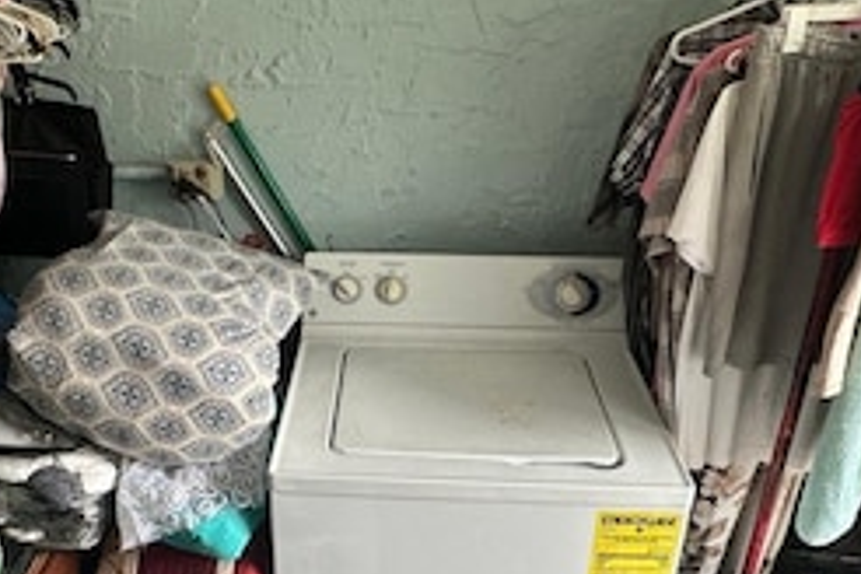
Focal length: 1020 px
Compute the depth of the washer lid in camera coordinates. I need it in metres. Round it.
1.7 metres
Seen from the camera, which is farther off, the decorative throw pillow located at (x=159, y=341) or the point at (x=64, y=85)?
the point at (x=64, y=85)
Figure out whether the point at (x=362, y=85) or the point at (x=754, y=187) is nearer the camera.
the point at (x=754, y=187)
